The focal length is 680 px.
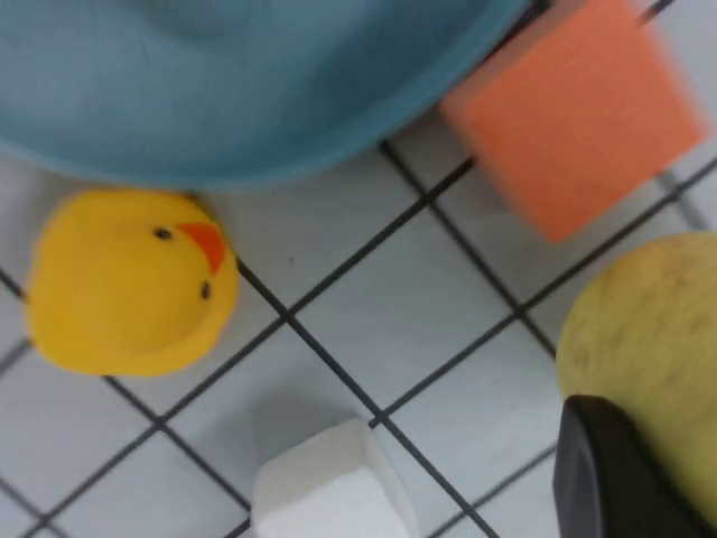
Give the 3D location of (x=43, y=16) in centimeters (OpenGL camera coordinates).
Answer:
(-7.6, 6.2, -16.5)

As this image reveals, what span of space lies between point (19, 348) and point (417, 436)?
11.6cm

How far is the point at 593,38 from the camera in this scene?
139 millimetres

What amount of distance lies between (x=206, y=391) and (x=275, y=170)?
7.4 cm

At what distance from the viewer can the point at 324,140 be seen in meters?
0.163

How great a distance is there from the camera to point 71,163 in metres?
0.160

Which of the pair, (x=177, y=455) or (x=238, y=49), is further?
(x=177, y=455)

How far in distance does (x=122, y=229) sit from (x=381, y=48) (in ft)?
0.246

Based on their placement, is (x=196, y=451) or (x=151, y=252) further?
(x=196, y=451)

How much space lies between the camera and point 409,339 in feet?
0.639

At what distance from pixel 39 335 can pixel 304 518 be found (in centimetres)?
8.1

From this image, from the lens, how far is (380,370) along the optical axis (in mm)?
196

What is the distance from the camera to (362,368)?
0.195 meters

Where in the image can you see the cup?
[655, 337]

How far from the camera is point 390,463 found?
202 mm

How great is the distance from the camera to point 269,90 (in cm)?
17.0

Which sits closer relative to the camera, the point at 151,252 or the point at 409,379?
the point at 151,252

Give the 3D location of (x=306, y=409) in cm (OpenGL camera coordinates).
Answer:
(-1.6, -3.9, -19.9)
